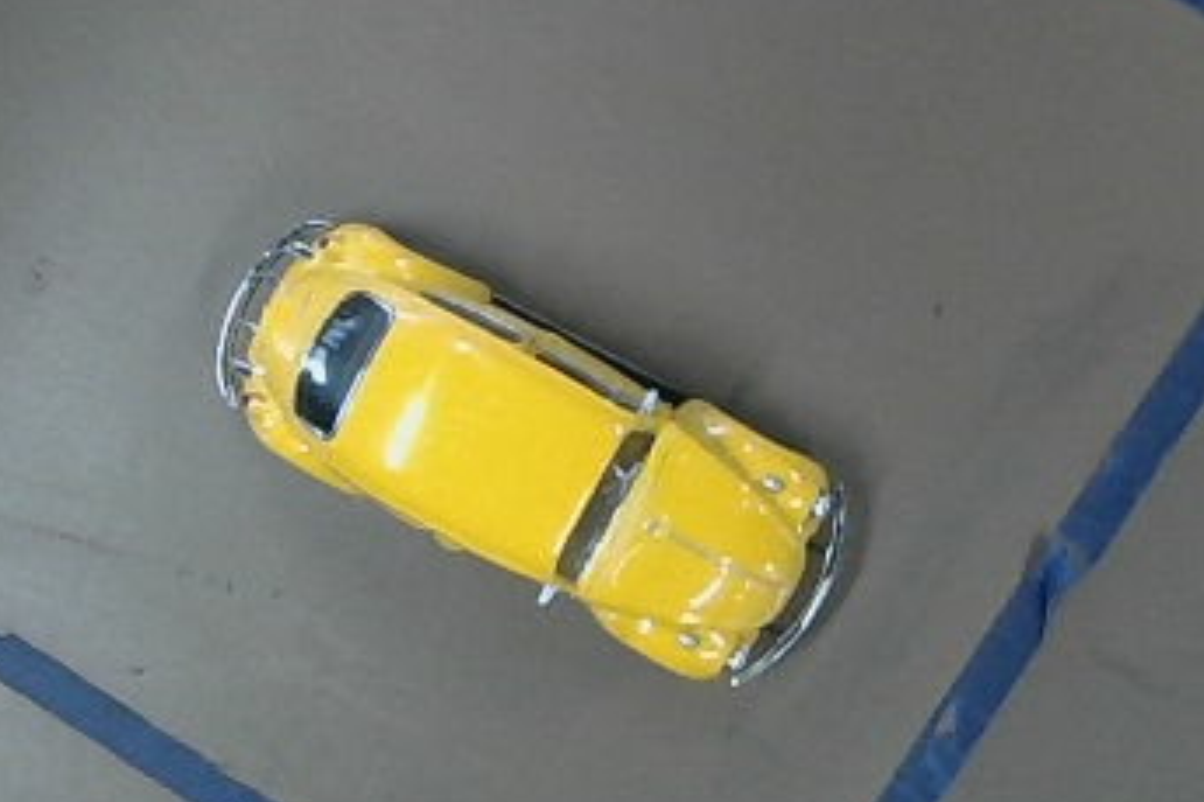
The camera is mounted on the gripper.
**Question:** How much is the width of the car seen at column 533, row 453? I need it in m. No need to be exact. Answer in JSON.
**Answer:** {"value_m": 0.04}

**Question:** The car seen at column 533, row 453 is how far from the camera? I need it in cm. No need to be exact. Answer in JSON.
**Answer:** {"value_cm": 29}

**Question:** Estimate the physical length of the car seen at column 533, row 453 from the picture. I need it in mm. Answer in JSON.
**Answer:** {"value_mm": 133}

